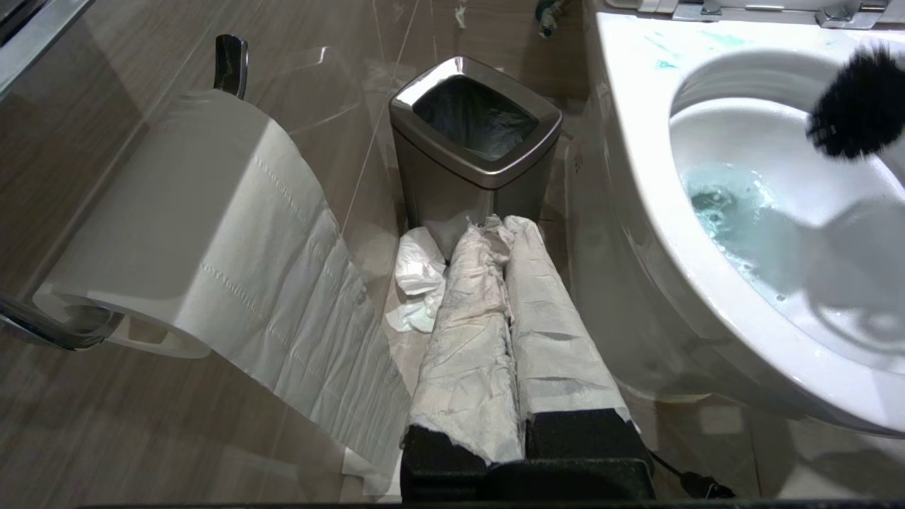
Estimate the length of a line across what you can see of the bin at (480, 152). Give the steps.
Physical size ≈ 25.4 cm
Opposite edges: (399, 167), (556, 139)
Size in the image = sqrt((556 - 399)^2 + (167 - 139)^2) = 159 px
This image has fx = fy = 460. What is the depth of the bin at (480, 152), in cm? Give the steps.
Distance from the camera = focal length * physical size / size in the image = 460 * 25.4 / 159 = 73.5 cm
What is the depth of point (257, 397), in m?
0.43
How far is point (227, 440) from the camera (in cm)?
39.2
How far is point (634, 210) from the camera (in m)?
0.45
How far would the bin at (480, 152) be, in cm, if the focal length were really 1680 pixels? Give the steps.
Distance from the camera = focal length * physical size / size in the image = 1680 * 25.4 / 159 = 268.4 cm
